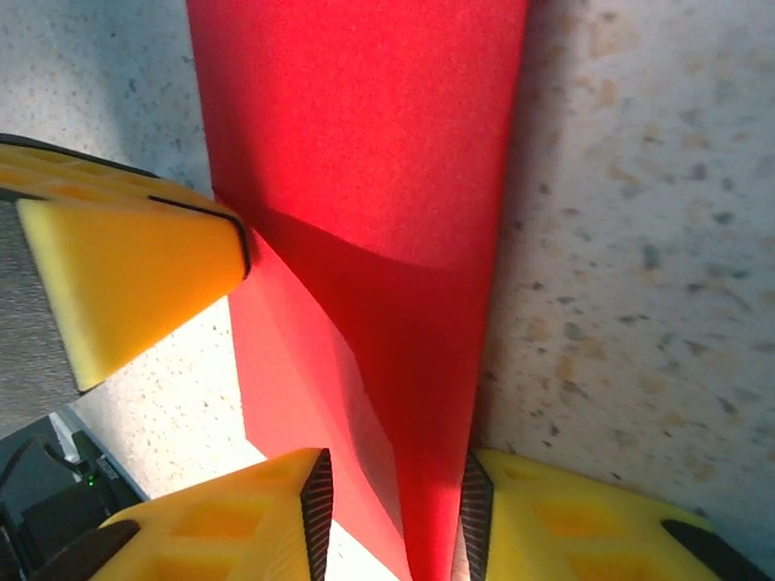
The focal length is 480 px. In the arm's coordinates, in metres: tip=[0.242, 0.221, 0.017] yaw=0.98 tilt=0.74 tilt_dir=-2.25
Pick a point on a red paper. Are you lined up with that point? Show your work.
Red paper: pixel (356, 115)
Where the gripper would land if it went straight down: (424, 448)
Gap right in the picture ≈ -0.017 m
Gap up in the picture ≈ 0.065 m
Picture right, in the arm's axes = (cos(yaw), sin(yaw)) = (cos(0.98), sin(0.98)) = (0.557, 0.830)
Picture up, in the arm's axes = (-sin(yaw), cos(yaw)) = (-0.830, 0.557)
Move = gap right × picture right + gap up × picture up = -0.017 × (0.557, 0.830) + 0.065 × (-0.830, 0.557) = (-0.063, 0.022) m
New position = tip + move = (0.242, 0.221) + (-0.063, 0.022) = (0.179, 0.243) m
Distance to move = √((-0.063)² + 0.022²) = 0.067 m
Lined up (within 0.02 m)? 0.067 ≥ 0.02, so no
